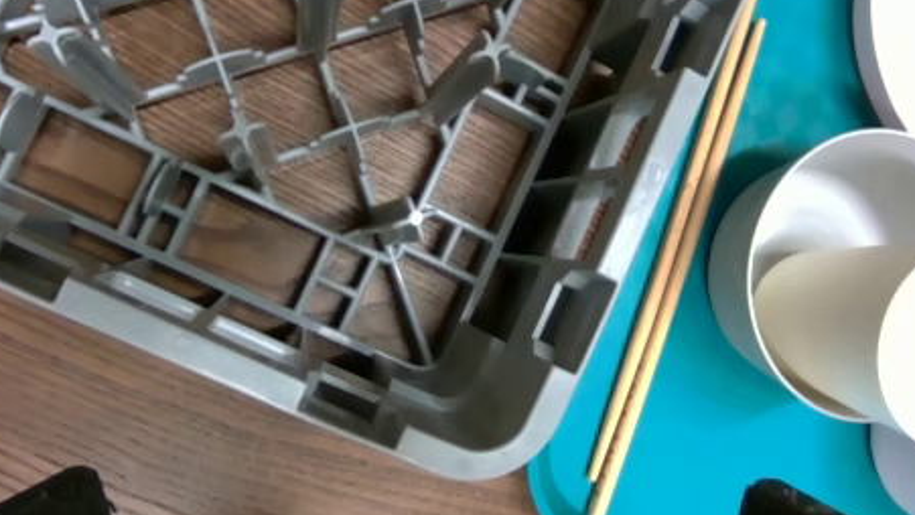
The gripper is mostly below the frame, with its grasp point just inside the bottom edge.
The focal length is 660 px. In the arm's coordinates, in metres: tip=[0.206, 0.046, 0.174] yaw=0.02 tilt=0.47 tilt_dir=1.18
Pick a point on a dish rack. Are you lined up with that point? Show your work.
Dish rack: at (453, 400)
Going straight down, the gripper lands at: (352, 373)
Error right in the image: about 0.036 m
Error up in the image: about -0.015 m
Image right, in the arm's axes = (cos(yaw), sin(yaw)) = (cos(0.02), sin(0.02)) = (1.000, 0.020)
Image up, in the arm's axes = (-sin(yaw), cos(yaw)) = (-0.020, 1.000)
Move = error right * image right + error up * image up = 0.036 * (1.000, 0.020) + (-0.015) * (-0.020, 1.000) = (0.036, -0.014) m
New position = tip + move = (0.206, 0.046) + (0.036, -0.014) = (0.242, 0.032) m
Distance to move = sqrt(0.036^2 + (-0.014)^2) = 0.039 m
Lined up (within 0.02 m)? 0.039 >= 0.02, so no
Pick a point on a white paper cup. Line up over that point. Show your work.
White paper cup: at (913, 329)
Going straight down, the gripper lands at: (352, 373)
Error right in the image: about 0.188 m
Error up in the image: about 0.012 m
Image right, in the arm's axes = (cos(yaw), sin(yaw)) = (cos(0.02), sin(0.02)) = (1.000, 0.020)
Image up, in the arm's axes = (-sin(yaw), cos(yaw)) = (-0.020, 1.000)
Move = error right * image right + error up * image up = 0.188 * (1.000, 0.020) + 0.012 * (-0.020, 1.000) = (0.188, 0.016) m
New position = tip + move = (0.206, 0.046) + (0.188, 0.016) = (0.394, 0.062) m
Distance to move = sqrt(0.188^2 + 0.016^2) = 0.189 m
Lined up before moving (within 0.02 m)? 0.189 >= 0.02, so no
